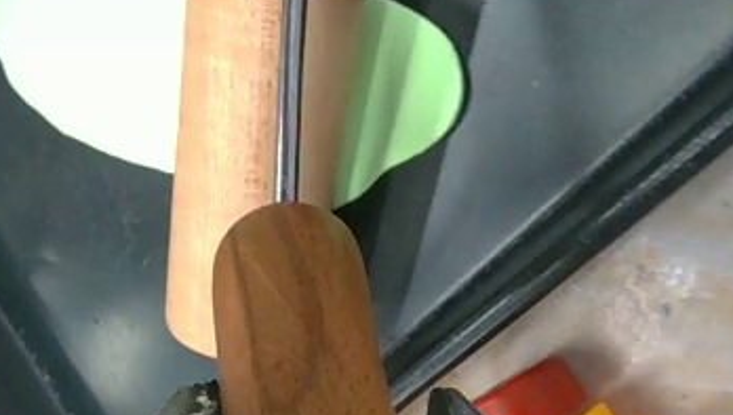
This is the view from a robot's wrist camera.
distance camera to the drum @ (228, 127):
21 centimeters
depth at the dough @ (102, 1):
28 centimeters
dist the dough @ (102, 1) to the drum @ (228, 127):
10 centimeters
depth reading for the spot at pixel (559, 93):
20 centimeters
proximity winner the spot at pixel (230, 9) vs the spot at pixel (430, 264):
The spot at pixel (230, 9)
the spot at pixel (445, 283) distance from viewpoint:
23 centimeters
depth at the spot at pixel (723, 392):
19 centimeters
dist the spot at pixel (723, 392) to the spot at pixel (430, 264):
8 centimeters
